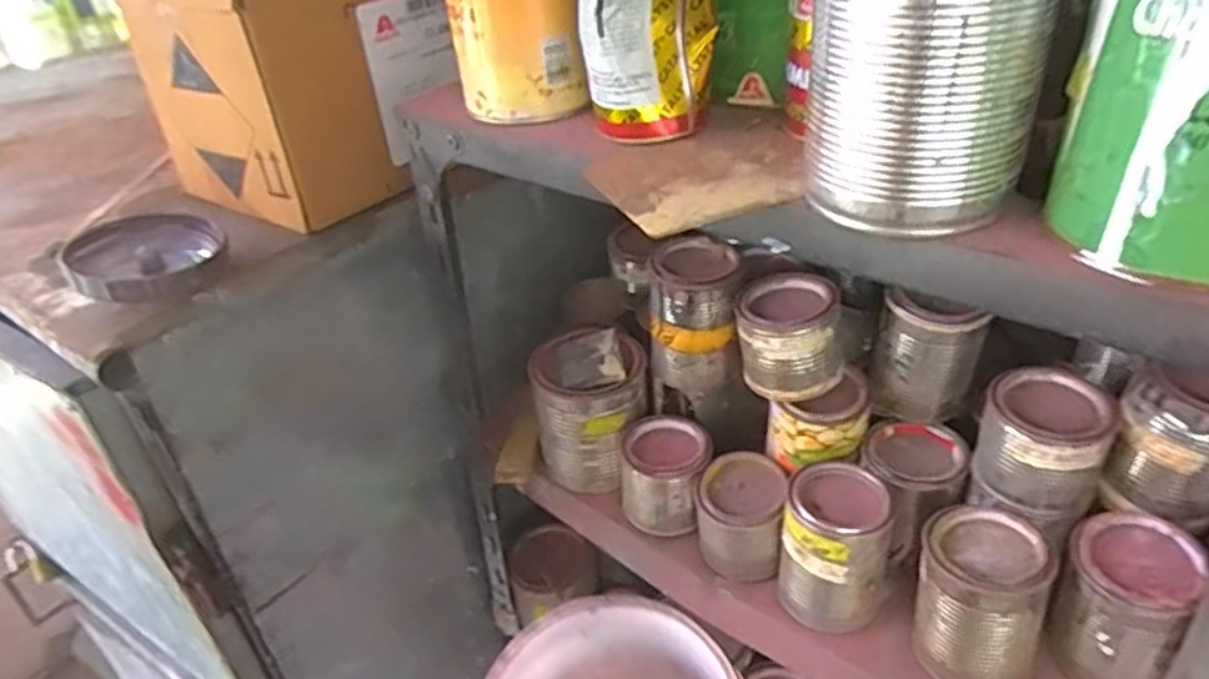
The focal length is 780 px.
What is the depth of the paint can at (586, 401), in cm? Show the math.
Opposite edges: (586, 328), (586, 493)
True span ≈ 14.7 cm
Apparent span = 493 - 328 = 165 px
Depth = focal length * true span / apparent span = 780 * 14.7 / 165 = 69.5 cm
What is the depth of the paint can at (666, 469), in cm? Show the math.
Opposite edges: (666, 415), (666, 537)
True span ≈ 10.4 cm
Apparent span = 537 - 415 = 122 px
Depth = focal length * true span / apparent span = 780 * 10.4 / 122 = 66.5 cm
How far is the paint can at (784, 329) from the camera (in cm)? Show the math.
Opposite edges: (789, 272), (789, 402)
True span ≈ 9.8 cm
Apparent span = 402 - 272 = 130 px
Depth = focal length * true span / apparent span = 780 * 9.8 / 130 = 58.8 cm
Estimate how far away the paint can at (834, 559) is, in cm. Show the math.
Opposite edges: (838, 462), (832, 634)
True span ≈ 12.5 cm
Apparent span = sqrt((838 - 832)^2 + (634 - 462)^2) = 172 px
Depth = focal length * true span / apparent span = 780 * 12.5 / 172 = 56.7 cm
